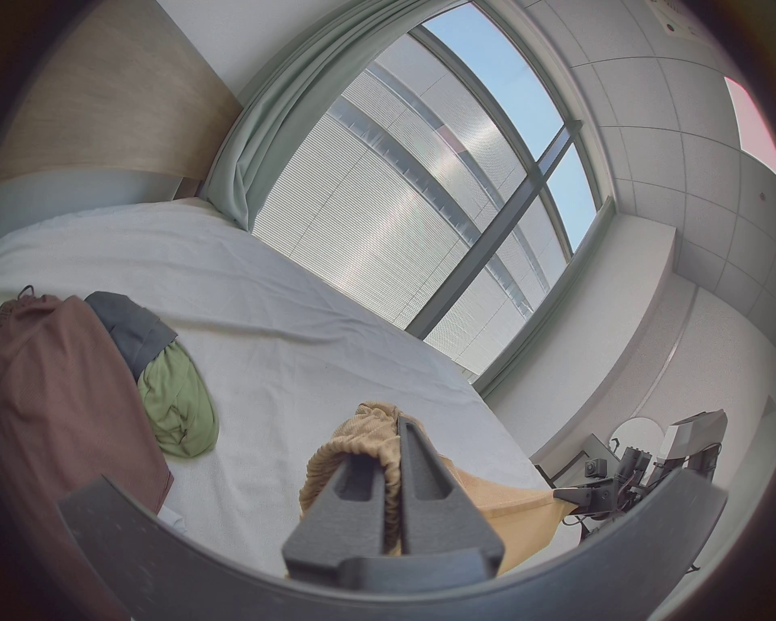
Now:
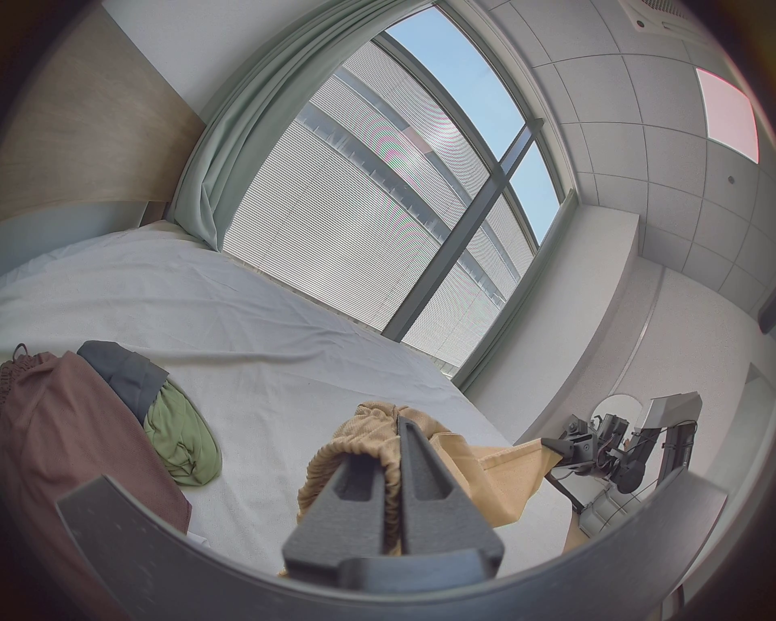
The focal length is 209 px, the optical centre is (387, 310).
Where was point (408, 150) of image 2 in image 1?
[442, 149]
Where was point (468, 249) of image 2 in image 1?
[498, 254]
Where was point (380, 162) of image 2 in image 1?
[414, 158]
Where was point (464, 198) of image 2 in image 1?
[497, 201]
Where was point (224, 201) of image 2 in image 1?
[257, 185]
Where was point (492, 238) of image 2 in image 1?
[524, 244]
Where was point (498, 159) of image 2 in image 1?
[536, 160]
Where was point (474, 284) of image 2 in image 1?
[501, 291]
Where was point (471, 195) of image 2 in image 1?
[504, 198]
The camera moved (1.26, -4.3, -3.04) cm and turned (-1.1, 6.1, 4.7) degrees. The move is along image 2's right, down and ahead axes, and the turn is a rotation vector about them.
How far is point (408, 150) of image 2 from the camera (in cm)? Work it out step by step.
In image 1: (442, 149)
Lens distortion: too large to triangulate
Estimated depth: about 111.9 cm
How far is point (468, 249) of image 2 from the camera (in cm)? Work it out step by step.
In image 1: (498, 254)
Lens distortion: too large to triangulate
Estimated depth: about 156.6 cm
